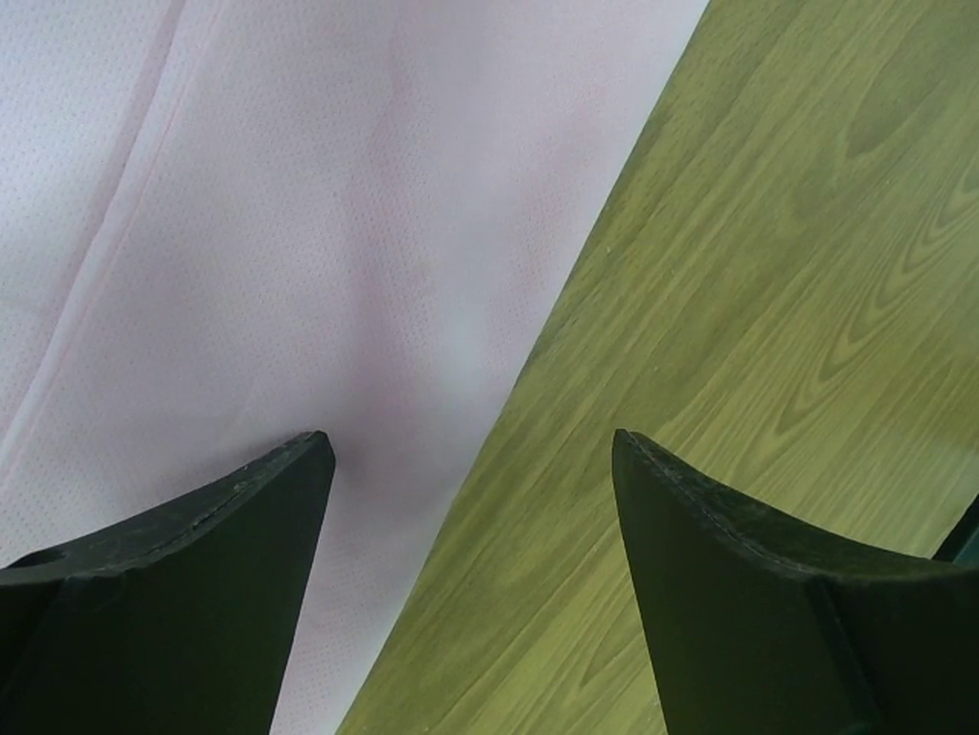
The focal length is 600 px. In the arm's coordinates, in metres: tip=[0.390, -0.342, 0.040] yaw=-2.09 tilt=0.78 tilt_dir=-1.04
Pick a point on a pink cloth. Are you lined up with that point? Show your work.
Pink cloth: pixel (306, 231)
Spot straight below the gripper: (441, 419)
Gap right in the picture ~ -0.033 m
Gap up in the picture ~ 0.050 m
Picture right, in the arm's axes = (cos(yaw), sin(yaw)) = (cos(-2.09), sin(-2.09)) = (-0.496, -0.868)
Picture up, in the arm's axes = (-sin(yaw), cos(yaw)) = (0.868, -0.496)
Move = gap right * picture right + gap up * picture up = -0.033 * (-0.496, -0.868) + 0.050 * (0.868, -0.496) = (0.060, 0.004) m
Target = tip + move = (0.390, -0.342) + (0.060, 0.004) = (0.450, -0.338) m
Distance to move = sqrt(0.060**2 + 0.004**2) = 0.060 m
Lined up (within 0.02 m)? 0.060 >= 0.02, so no
